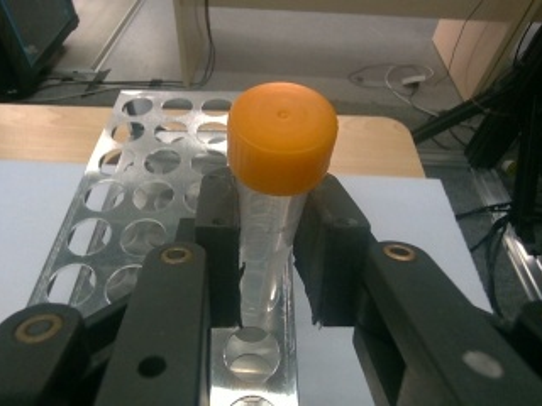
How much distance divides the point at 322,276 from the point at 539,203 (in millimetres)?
1369

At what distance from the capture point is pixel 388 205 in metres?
0.271

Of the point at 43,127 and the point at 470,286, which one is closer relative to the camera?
the point at 470,286

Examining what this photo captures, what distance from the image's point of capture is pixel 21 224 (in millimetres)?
239

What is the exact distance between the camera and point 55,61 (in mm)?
1587

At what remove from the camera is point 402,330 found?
0.196ft

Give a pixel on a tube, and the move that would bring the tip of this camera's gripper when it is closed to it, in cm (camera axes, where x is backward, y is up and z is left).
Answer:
(265, 246), offset (2.4, -0.4, 0.1)

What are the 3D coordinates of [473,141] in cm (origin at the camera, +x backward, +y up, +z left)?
(-129.4, 20.9, -67.7)

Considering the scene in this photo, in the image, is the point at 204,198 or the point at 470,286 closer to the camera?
the point at 204,198

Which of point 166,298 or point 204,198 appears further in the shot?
point 204,198

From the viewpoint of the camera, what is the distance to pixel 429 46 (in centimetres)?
185.8

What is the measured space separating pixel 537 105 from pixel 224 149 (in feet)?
3.977

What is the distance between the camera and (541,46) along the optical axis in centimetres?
100.1

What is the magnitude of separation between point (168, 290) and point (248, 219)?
0.026 metres

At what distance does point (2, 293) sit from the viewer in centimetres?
20.7

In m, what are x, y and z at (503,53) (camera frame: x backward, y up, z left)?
(-1.372, 0.533, -0.822)

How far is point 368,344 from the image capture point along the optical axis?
2.97 inches

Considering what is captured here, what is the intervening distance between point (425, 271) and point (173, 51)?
6.089 feet
